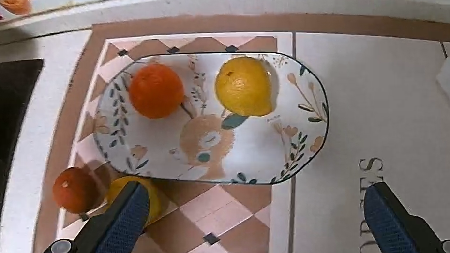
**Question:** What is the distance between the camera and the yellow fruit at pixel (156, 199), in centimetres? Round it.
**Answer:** 29 centimetres

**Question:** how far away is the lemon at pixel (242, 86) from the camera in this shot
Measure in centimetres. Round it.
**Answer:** 30 centimetres

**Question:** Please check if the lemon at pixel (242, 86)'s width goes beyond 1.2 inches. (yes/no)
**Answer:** yes

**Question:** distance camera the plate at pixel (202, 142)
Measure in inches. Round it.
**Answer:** 13 inches

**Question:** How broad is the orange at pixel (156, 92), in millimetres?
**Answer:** 62 millimetres

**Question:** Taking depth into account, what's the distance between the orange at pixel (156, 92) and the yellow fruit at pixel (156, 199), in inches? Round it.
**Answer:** 5 inches

